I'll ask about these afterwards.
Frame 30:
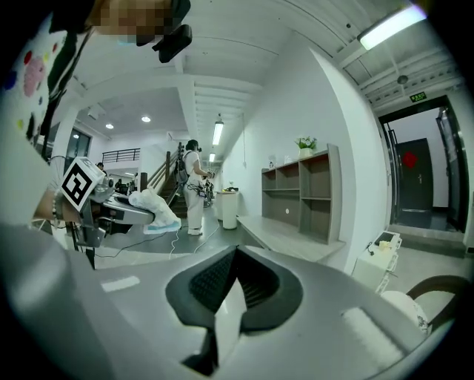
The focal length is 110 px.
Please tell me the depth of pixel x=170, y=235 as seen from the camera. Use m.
1.71 m
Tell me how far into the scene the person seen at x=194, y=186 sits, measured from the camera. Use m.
1.82 m
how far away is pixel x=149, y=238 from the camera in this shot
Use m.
1.49 m
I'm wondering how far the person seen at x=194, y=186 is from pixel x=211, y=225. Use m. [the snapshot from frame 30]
1.08 m
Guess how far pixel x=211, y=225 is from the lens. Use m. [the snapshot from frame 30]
2.44 m
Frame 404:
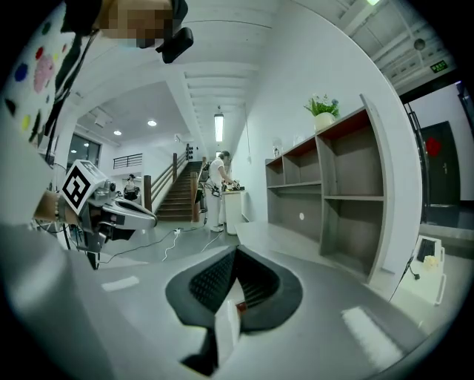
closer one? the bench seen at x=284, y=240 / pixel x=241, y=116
The bench seen at x=284, y=240
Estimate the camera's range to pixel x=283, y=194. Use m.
0.97 m
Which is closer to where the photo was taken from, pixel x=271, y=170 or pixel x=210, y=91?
Pixel x=271, y=170
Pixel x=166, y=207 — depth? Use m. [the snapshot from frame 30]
0.20 m
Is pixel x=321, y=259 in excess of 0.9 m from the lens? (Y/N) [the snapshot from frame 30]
N
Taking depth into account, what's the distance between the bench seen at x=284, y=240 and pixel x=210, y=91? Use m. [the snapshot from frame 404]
2.56 m
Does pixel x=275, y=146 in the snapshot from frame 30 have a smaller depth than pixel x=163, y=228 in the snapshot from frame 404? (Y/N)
Y
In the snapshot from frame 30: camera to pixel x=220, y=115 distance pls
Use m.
2.44 m
